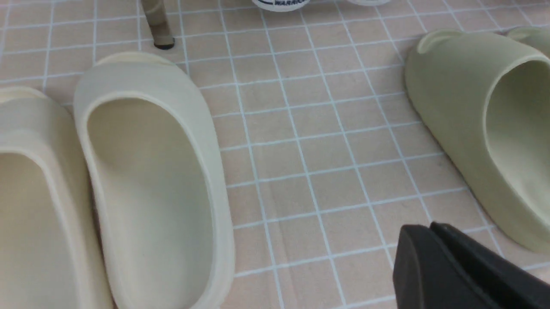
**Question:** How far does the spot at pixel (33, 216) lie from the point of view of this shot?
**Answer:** In this image, the depth of the spot at pixel (33, 216) is roughly 305 mm.

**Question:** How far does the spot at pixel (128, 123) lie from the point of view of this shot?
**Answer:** In this image, the depth of the spot at pixel (128, 123) is roughly 335 mm.

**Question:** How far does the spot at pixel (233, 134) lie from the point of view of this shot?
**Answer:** In this image, the depth of the spot at pixel (233, 134) is roughly 380 mm.

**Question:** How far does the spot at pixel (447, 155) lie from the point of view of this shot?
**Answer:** In this image, the depth of the spot at pixel (447, 155) is roughly 382 mm.

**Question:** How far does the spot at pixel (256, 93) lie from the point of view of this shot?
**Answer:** In this image, the depth of the spot at pixel (256, 93) is roughly 409 mm.

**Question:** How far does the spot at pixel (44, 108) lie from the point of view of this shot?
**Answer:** In this image, the depth of the spot at pixel (44, 108) is roughly 326 mm.

